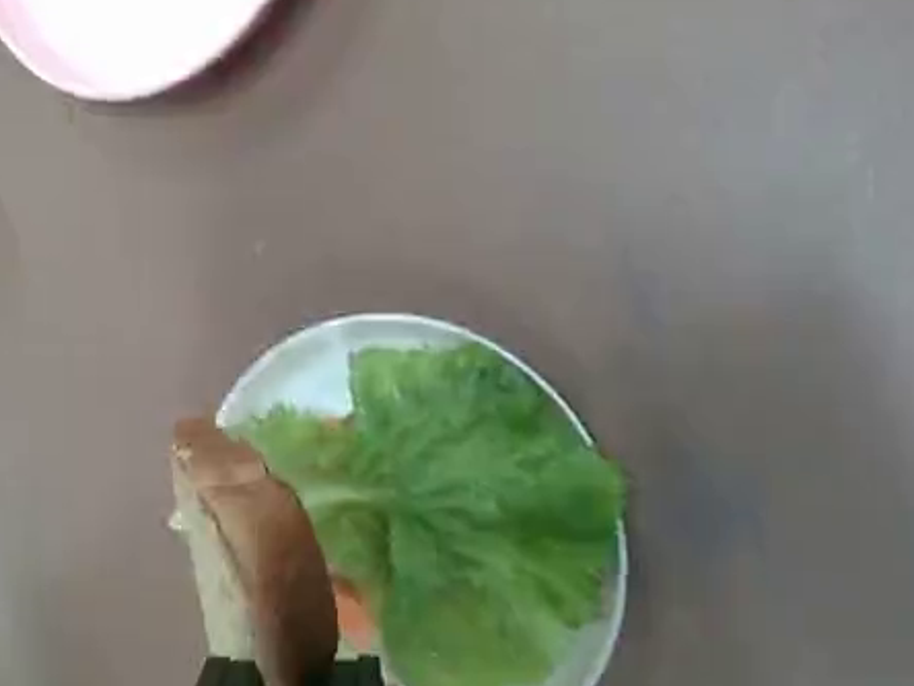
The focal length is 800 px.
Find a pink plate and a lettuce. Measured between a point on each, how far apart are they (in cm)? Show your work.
Pink plate: at (106, 21), depth ≈ 35.4 cm
Lettuce: at (458, 499), depth ≈ 27.6 cm
Difference in the image plane ≈ 25.5 cm
Depth difference = 35.4 − 27.6 = 7.8 cm
Straight-line distance = √(difference in the image plane² + depth difference²) = √(25.5² + 7.8²) = 26.7 cm
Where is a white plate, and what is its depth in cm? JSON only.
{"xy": [299, 371], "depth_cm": 32.9}
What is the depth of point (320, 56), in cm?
32.1
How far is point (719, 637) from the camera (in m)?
0.284
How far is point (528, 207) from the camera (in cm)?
29.3
